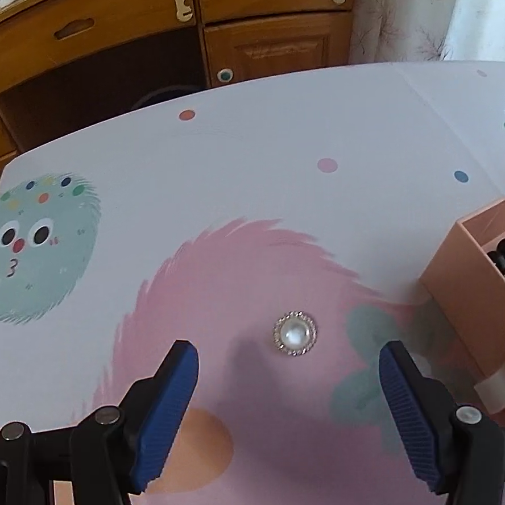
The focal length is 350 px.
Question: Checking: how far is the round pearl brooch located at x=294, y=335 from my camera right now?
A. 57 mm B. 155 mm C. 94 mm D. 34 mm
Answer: B. 155 mm

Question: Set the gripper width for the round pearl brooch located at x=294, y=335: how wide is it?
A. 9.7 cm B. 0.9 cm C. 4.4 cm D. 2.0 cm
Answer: D. 2.0 cm

